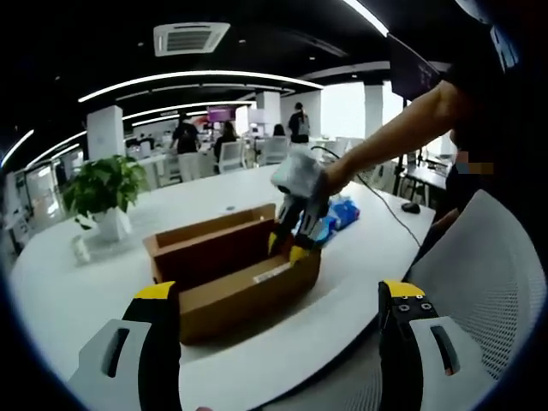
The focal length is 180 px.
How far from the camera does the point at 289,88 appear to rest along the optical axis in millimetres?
5918

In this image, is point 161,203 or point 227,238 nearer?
point 227,238

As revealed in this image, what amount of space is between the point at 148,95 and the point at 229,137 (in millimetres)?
4279

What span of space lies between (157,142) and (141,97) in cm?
175.5

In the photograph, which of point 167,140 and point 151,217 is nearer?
point 151,217

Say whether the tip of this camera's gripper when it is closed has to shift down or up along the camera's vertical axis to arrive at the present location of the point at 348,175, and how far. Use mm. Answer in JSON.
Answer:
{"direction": "up", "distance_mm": 104}

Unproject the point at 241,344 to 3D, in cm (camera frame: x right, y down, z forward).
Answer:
(-6.2, 22.5, 22.2)

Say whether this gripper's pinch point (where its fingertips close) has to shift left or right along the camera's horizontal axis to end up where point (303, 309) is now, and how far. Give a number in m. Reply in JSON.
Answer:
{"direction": "right", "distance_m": 0.045}

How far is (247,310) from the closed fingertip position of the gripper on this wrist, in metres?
0.18

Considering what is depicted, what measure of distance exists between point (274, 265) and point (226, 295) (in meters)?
0.19

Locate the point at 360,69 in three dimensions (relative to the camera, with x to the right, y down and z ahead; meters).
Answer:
(2.018, -3.374, 3.275)

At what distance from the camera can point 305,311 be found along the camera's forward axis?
28.6 cm

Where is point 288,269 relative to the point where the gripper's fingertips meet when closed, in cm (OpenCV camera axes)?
(1.6, 5.3, 15.2)

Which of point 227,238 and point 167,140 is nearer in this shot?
point 227,238

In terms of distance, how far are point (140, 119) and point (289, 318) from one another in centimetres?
738.2

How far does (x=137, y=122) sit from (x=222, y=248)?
719.1cm

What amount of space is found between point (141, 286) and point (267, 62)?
527.9 centimetres

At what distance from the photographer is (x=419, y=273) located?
288 millimetres

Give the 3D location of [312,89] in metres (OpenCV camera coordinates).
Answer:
(1.140, -4.131, 5.510)

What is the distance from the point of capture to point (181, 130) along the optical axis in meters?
2.39

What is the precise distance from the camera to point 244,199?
2.529 feet

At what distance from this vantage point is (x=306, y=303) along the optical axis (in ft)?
0.99

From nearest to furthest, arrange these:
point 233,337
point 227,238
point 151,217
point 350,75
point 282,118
point 233,337 → point 227,238 → point 151,217 → point 350,75 → point 282,118

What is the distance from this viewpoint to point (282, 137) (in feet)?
10.75

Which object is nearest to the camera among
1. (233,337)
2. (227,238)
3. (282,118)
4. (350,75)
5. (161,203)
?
(233,337)

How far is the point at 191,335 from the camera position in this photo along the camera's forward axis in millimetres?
203

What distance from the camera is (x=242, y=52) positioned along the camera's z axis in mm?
2964
